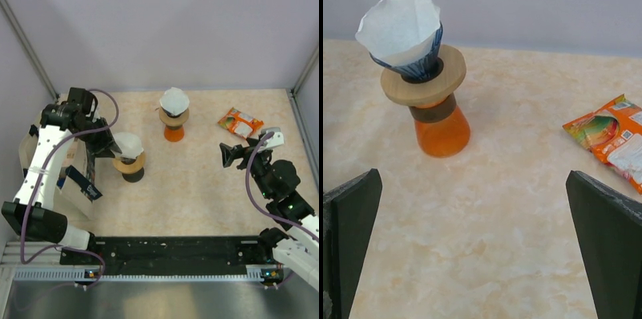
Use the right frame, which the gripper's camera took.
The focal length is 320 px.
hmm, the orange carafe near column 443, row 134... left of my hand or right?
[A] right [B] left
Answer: B
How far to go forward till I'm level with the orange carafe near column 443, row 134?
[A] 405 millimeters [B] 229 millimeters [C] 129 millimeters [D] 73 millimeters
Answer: B
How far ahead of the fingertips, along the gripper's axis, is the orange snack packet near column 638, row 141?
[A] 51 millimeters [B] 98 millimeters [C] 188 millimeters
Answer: C
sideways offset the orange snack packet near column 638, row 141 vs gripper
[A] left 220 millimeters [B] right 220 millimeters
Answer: B
